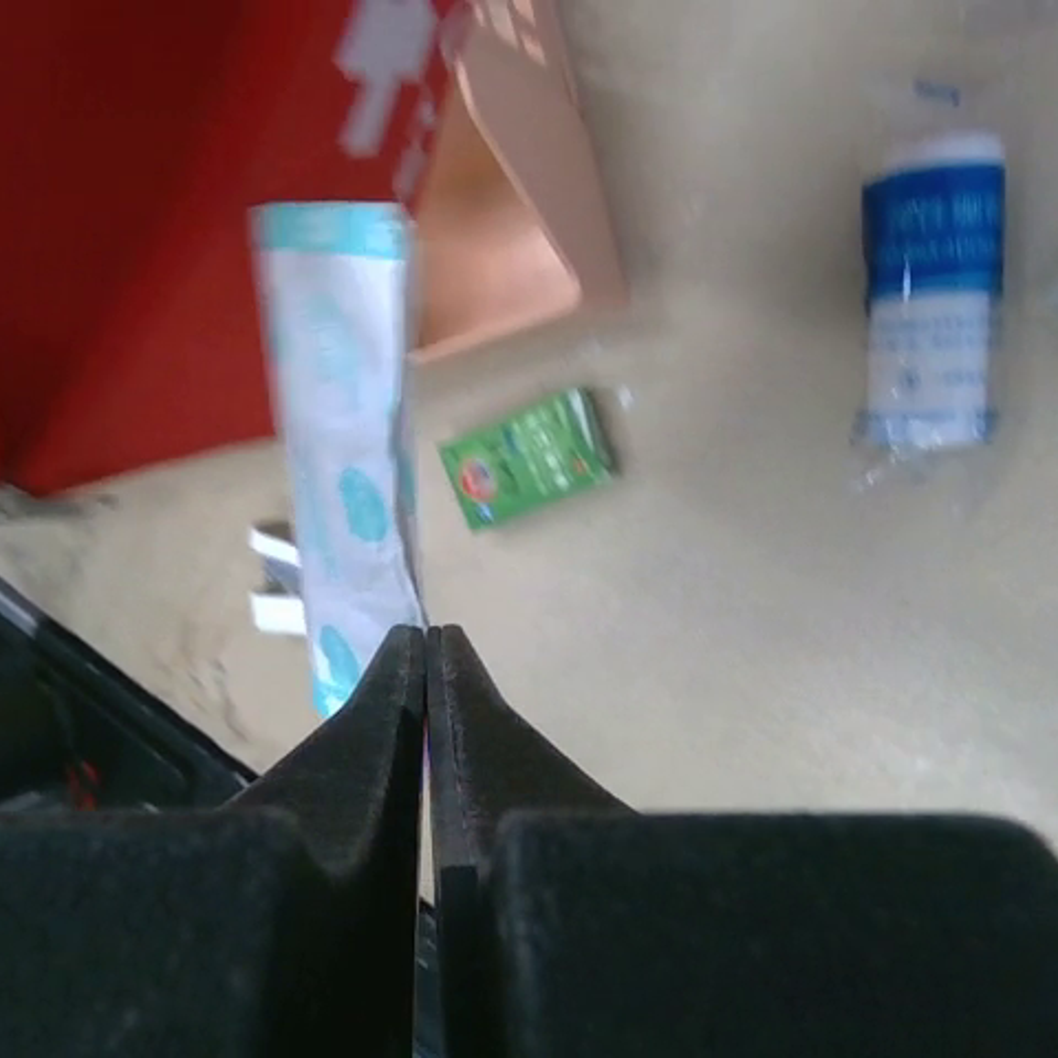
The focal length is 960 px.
The true width of the green box is 0.032 m.
The scene depth at the green box is 0.331 m.
At its longest, the green box measures roughly 0.058 m.
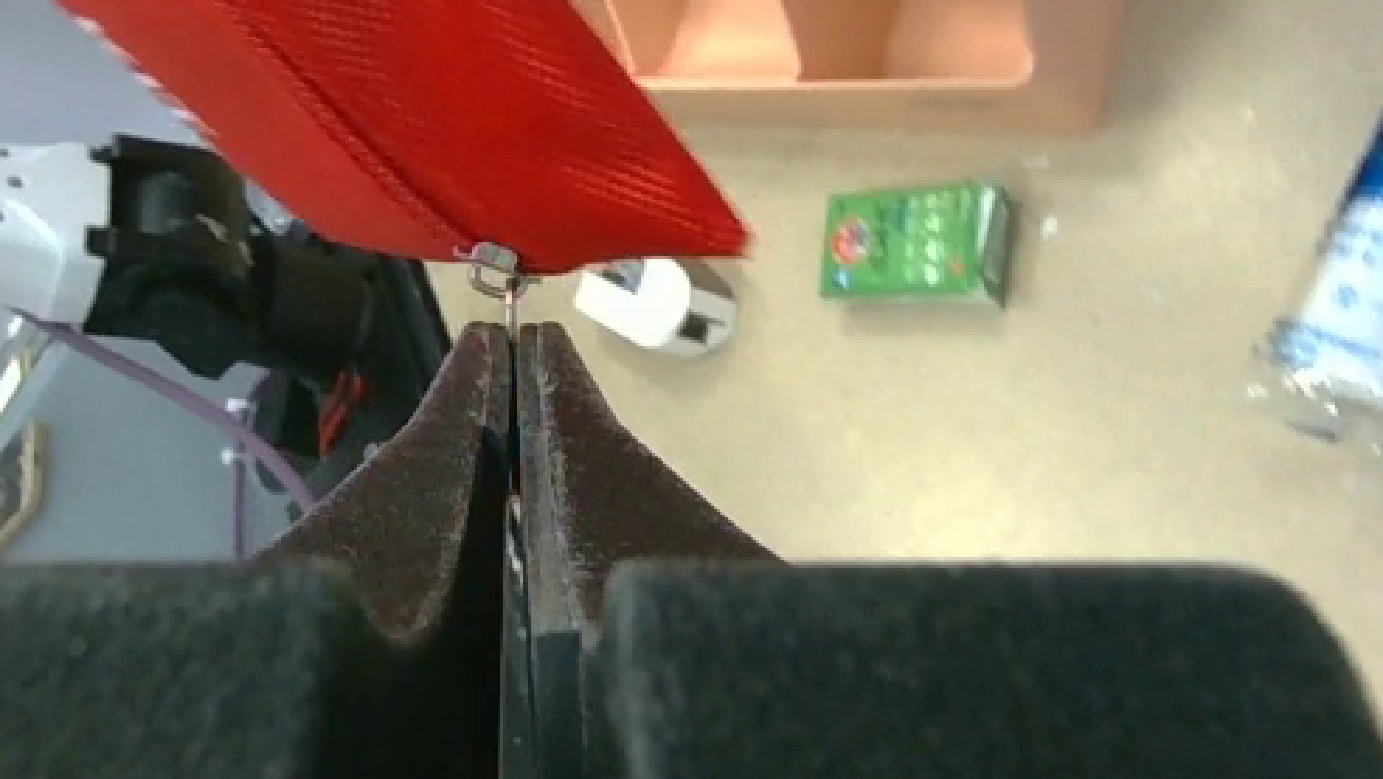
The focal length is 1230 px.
The true width of the green packet is 0.034 m.
The scene depth at the green packet is 0.369 m.
At its longest, the green packet measures roughly 0.057 m.
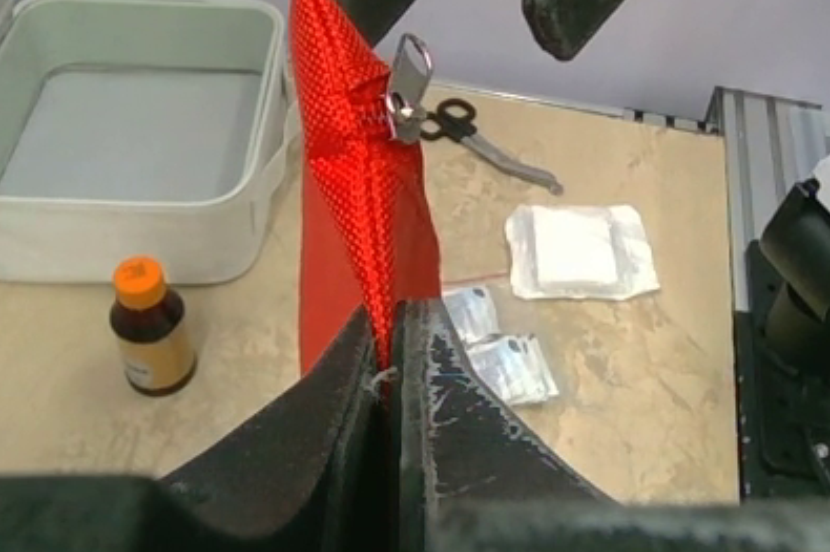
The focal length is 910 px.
The true width of the brown bottle is 0.039 m.
The scene depth at the brown bottle is 0.553 m.
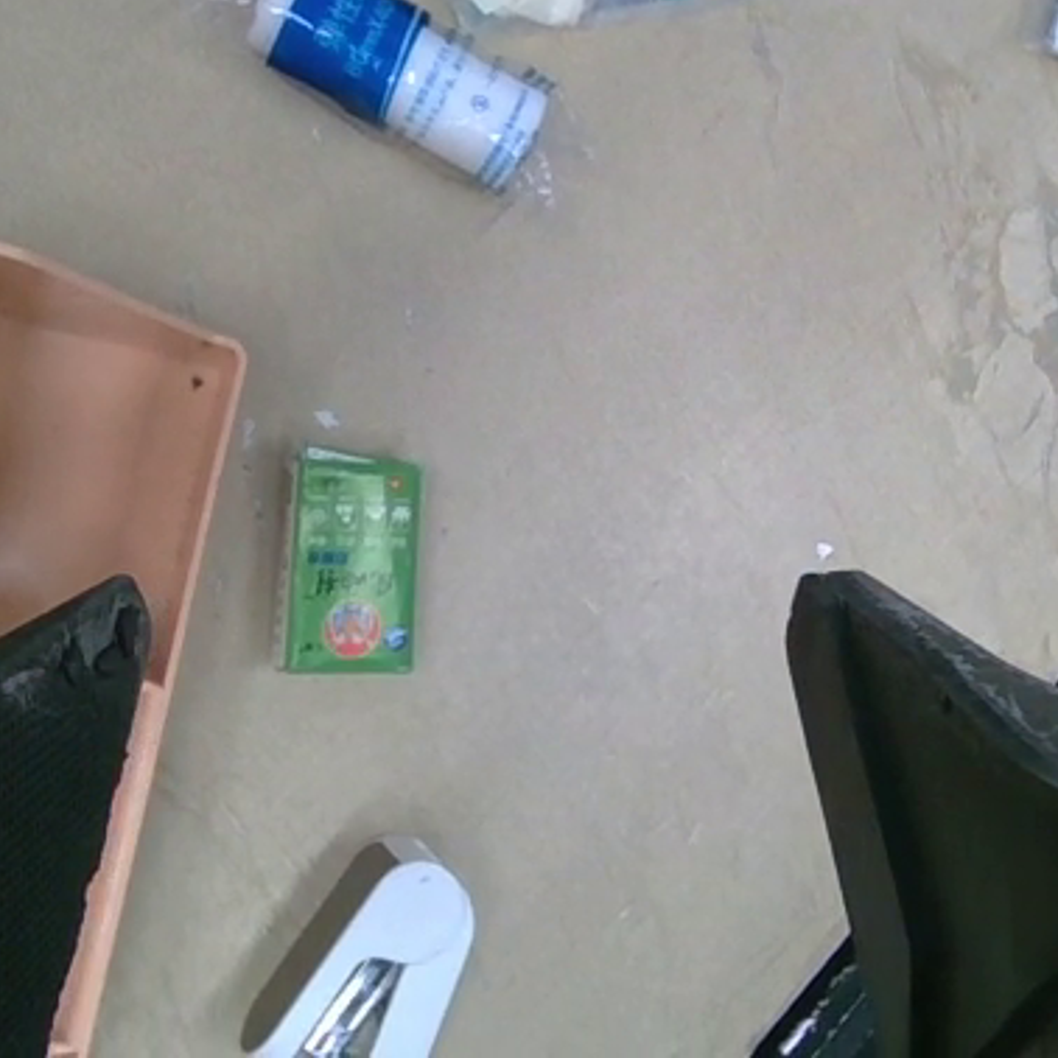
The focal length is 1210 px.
The true width of the small green box is 0.034 m.
The scene depth at the small green box is 0.317 m.
